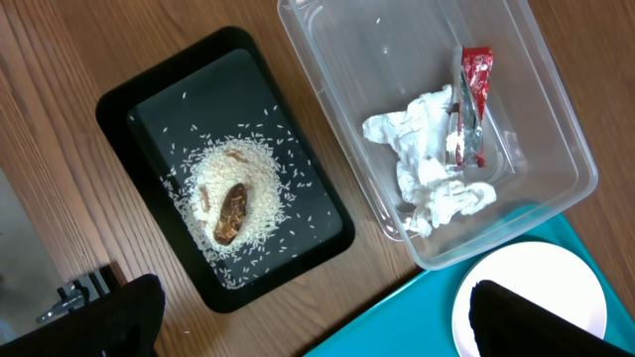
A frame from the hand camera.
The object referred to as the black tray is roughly 28 centimetres long.
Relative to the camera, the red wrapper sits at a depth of 33 centimetres.
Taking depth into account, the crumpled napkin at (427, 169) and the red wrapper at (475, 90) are 10 centimetres apart.
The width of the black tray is 19 centimetres.
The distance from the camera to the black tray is 36 centimetres.
